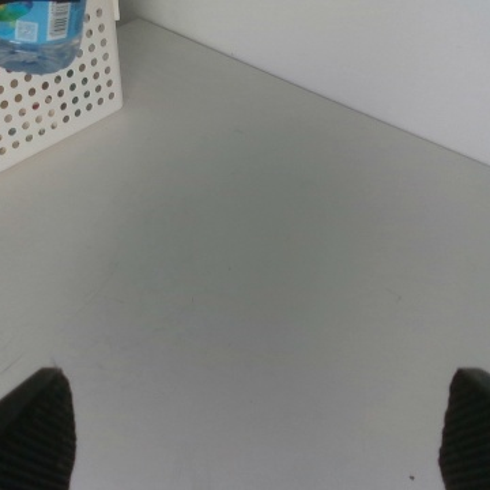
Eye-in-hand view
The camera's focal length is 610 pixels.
Is the bottle at pixel <27, 34> positioned less than 14 centimetres from the arm's fingertips? (Y/N) Answer: N
